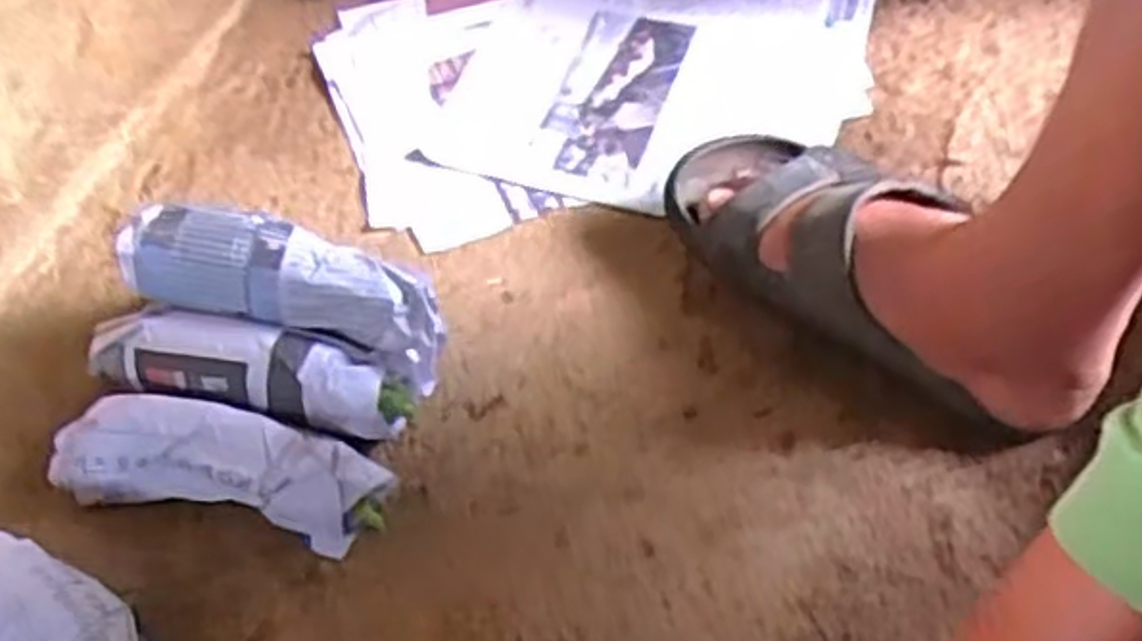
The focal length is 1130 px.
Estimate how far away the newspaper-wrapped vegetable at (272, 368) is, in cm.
66.2
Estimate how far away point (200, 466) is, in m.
0.617
